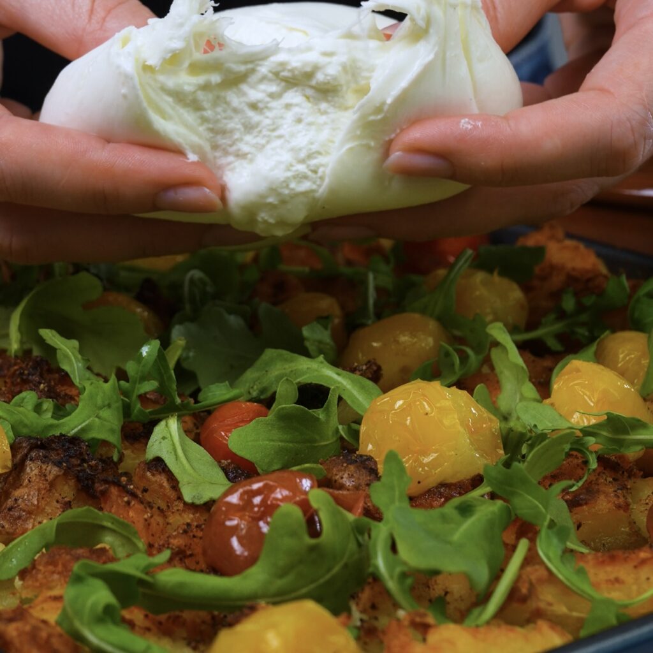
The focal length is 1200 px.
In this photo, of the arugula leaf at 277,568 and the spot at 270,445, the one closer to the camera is the arugula leaf at 277,568.
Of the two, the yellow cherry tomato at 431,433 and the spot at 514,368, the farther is the spot at 514,368.
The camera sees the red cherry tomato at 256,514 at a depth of 7.9 inches.
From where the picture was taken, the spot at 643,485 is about 9.3 inches away.
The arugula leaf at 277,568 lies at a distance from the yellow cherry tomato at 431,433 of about 1.8 inches.
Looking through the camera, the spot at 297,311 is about 12.2 inches away.
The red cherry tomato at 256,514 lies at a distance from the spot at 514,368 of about 3.2 inches.
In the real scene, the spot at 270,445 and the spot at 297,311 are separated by 3.4 inches, point to point.
